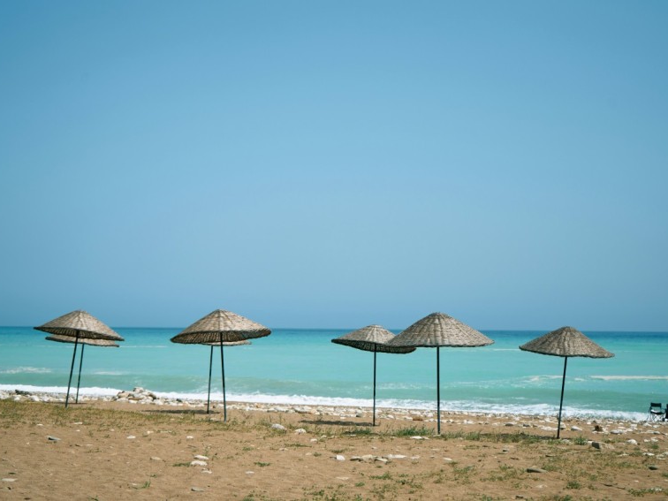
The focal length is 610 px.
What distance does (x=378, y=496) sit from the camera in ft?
27.6

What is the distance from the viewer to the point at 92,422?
47.1 feet

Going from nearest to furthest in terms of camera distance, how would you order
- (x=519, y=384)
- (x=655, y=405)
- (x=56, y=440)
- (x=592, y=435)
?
(x=56, y=440) < (x=592, y=435) < (x=655, y=405) < (x=519, y=384)

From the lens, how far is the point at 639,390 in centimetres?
3288

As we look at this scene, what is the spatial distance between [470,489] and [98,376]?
3385 cm

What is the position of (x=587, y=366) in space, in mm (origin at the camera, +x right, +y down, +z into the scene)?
(20744, 9489, 49561)

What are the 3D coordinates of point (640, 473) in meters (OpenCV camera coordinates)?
(5.25, 3.82, 10.34)

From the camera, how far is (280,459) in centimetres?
1086

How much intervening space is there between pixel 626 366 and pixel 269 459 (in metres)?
48.2

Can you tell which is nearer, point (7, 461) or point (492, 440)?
point (7, 461)

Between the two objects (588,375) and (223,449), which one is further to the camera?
(588,375)

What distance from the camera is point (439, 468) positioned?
10.3 meters

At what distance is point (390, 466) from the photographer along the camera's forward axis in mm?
10439

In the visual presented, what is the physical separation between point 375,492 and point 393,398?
2096 centimetres

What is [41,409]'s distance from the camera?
16.7 metres

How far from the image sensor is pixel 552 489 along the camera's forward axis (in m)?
8.98

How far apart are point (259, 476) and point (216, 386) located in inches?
968

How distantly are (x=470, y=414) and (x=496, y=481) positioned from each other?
1422 cm

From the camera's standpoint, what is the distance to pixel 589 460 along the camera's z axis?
11.3 m

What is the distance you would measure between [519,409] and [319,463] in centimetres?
1756

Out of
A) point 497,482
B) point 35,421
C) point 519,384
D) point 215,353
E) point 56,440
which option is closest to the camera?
point 497,482

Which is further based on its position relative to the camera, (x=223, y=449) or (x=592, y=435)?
(x=592, y=435)

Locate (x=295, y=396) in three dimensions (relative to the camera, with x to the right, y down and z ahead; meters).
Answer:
(-1.89, 7.22, 30.31)
